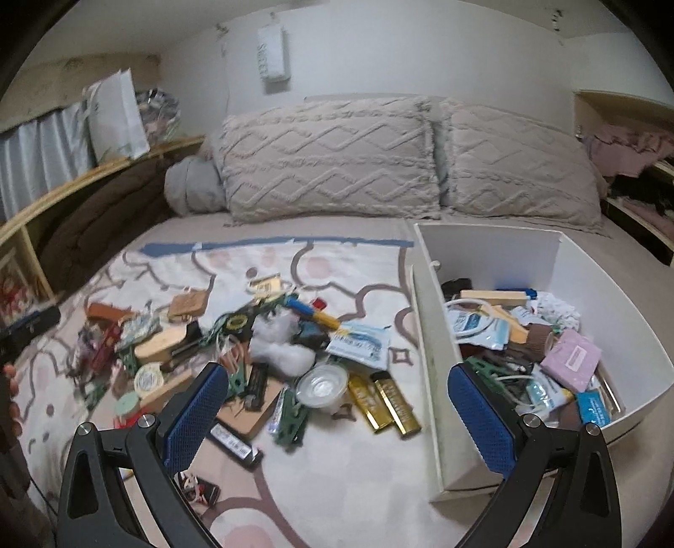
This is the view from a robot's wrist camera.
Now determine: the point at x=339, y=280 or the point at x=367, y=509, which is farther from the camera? The point at x=339, y=280.
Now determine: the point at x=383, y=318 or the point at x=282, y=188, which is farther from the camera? The point at x=282, y=188.
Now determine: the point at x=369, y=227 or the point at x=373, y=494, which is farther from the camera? The point at x=369, y=227.
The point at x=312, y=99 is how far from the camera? Roughly 36.4in.
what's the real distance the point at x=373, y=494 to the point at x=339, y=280 Roughly 12.2in.
